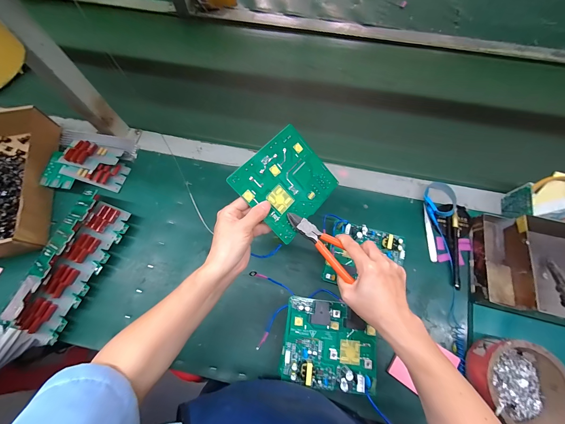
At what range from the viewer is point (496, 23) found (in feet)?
2.239

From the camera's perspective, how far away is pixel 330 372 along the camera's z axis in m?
0.353

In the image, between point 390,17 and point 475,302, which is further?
point 390,17

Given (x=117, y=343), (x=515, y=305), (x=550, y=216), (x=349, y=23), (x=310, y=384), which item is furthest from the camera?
(x=349, y=23)

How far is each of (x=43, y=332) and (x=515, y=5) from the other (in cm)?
134.6

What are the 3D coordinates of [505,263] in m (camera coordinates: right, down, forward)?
(0.397, 0.093, 0.448)

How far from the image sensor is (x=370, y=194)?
527 mm

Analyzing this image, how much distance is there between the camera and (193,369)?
1.374ft

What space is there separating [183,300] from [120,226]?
0.285 m

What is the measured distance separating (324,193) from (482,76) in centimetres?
62.6

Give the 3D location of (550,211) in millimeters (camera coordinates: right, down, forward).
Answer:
(486, -1, 456)

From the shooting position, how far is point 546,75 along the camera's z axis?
636 mm

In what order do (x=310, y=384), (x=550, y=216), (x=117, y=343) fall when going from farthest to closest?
(x=550, y=216), (x=310, y=384), (x=117, y=343)

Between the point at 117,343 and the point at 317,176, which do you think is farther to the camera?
the point at 317,176

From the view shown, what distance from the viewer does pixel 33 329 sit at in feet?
1.337

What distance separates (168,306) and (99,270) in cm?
26.6

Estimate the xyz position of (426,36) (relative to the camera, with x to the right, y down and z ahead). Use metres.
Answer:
(0.384, -0.469, 0.671)

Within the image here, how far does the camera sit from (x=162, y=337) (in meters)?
0.280

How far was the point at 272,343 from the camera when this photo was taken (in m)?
0.434

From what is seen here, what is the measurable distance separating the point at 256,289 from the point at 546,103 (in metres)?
0.891

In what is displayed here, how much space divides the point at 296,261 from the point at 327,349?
6.40 inches

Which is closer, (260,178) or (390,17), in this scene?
(260,178)

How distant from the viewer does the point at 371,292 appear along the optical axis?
0.283m
